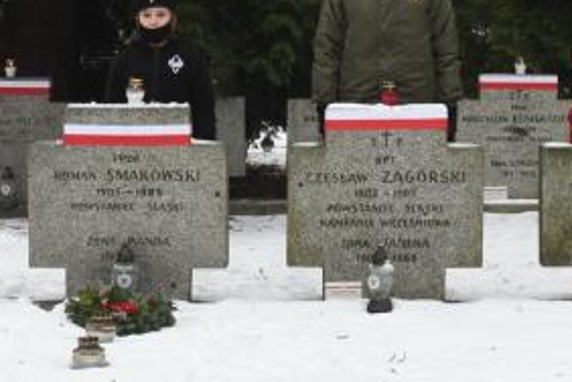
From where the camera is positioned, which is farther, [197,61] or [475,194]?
[197,61]

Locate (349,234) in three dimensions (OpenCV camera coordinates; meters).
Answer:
(0.38, 0.26, 7.09)

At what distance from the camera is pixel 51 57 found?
12300 mm

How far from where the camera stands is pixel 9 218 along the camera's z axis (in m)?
11.2

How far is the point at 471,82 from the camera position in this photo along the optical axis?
13.9 meters

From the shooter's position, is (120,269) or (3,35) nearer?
(120,269)

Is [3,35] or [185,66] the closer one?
[185,66]

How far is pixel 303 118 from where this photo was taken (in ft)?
39.0

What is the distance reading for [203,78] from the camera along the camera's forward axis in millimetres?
8285

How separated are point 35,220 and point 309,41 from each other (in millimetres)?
4771

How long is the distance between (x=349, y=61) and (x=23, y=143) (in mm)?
4745

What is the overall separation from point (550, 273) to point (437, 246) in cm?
162

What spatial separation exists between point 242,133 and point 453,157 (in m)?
5.06

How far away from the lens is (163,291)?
7.08 meters

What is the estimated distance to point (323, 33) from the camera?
7768 mm

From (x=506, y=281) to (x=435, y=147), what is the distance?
147 cm

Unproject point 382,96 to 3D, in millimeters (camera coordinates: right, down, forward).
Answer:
(592, -579, 7313)

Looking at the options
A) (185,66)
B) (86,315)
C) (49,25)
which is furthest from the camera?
(49,25)

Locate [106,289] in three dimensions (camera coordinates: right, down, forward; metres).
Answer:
(-0.99, 0.54, 6.62)

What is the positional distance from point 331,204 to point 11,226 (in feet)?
14.8

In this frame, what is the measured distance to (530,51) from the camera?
1288 cm

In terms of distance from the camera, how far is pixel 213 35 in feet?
35.3

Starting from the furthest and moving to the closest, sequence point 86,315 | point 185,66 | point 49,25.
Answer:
point 49,25, point 185,66, point 86,315
